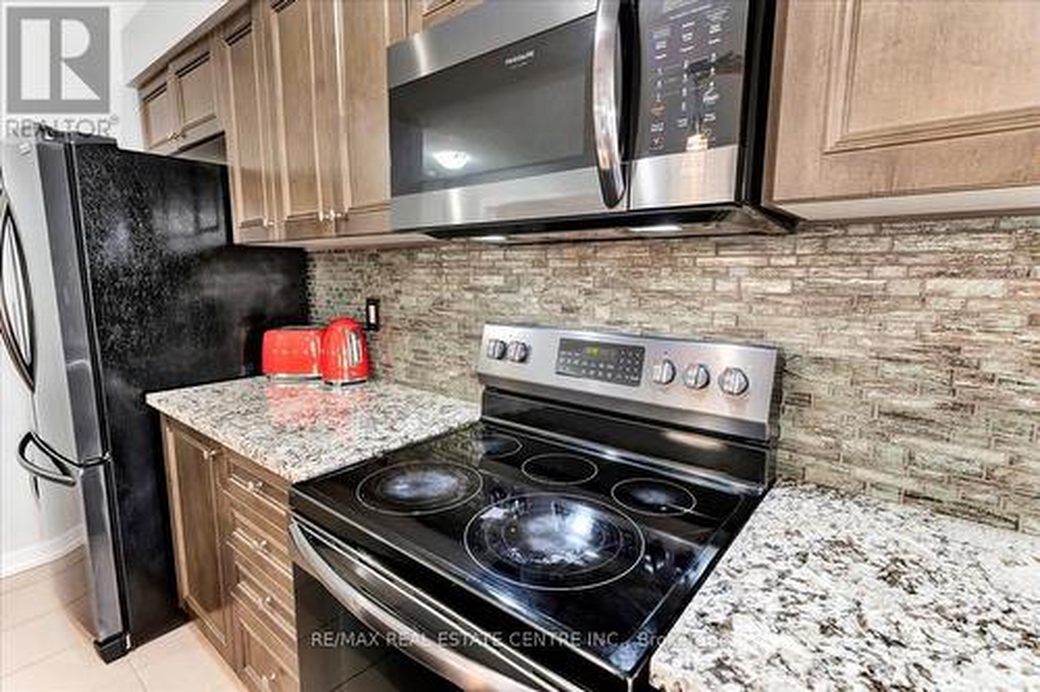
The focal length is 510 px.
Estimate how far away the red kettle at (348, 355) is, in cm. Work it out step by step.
Endpoints: (345, 317), (345, 384)
Actual span ~ 23.8 cm
Span in pixels = 384 - 317 = 67 px
Distance = focal length * actual span / span in pixels = 510 * 23.8 / 67 = 181.2 cm
